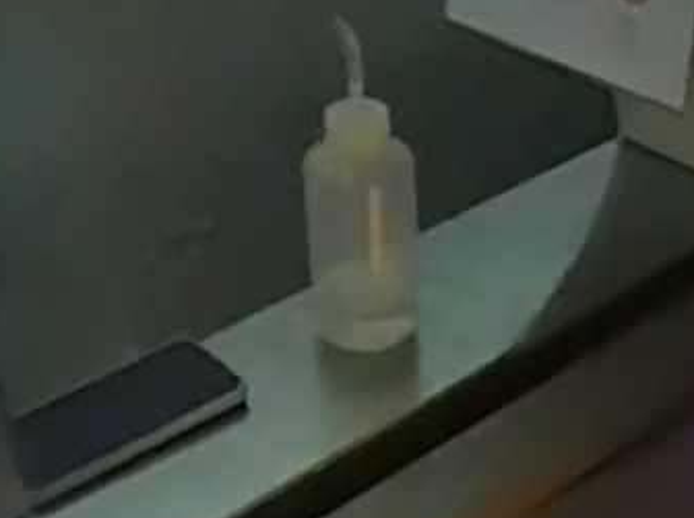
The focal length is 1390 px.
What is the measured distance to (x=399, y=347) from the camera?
3.108 feet

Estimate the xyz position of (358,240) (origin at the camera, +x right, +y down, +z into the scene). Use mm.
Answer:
(7, -12, 884)

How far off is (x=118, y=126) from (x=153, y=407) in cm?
70.2

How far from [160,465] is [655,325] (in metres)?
0.350

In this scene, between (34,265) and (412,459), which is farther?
(34,265)

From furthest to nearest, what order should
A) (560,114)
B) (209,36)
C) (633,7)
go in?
(209,36) > (560,114) > (633,7)

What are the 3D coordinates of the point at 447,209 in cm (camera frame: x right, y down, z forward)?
(7.2, -3.6, 100.2)

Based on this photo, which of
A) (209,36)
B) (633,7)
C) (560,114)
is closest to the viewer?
(633,7)

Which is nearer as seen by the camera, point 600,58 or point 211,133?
point 600,58

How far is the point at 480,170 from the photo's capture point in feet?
3.291

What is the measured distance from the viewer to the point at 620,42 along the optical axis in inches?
33.85

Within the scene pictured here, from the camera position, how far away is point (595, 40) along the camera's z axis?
2.878 feet

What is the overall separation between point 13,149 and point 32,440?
0.706 meters

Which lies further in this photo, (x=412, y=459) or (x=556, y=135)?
(x=556, y=135)

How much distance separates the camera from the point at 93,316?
1.614 metres

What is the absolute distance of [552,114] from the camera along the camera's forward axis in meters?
1.031

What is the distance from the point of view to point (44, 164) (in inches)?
59.06

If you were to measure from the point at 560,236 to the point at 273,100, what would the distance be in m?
0.585

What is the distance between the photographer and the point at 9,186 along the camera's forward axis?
4.882ft

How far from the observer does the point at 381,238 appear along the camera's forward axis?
34.80 inches

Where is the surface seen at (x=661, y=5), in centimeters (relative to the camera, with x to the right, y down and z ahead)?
(18.6, -15.0, 82.2)

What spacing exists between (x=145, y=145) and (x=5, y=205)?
164 millimetres

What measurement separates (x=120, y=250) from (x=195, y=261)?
0.308 feet
